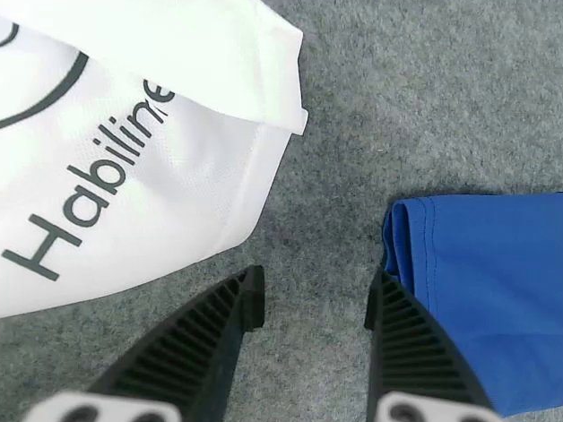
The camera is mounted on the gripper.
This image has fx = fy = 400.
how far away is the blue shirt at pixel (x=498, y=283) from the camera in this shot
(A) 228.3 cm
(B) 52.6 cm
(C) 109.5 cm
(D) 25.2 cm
D
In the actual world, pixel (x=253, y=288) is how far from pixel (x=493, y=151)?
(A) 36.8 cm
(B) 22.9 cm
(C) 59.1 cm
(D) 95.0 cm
B
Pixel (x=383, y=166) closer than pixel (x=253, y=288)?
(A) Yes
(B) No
B
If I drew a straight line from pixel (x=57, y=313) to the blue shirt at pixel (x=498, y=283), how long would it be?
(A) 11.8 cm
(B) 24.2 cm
B
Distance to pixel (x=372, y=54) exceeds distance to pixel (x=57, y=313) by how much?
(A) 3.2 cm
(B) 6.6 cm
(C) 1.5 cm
B
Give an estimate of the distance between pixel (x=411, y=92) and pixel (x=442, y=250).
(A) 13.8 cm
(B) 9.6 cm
B
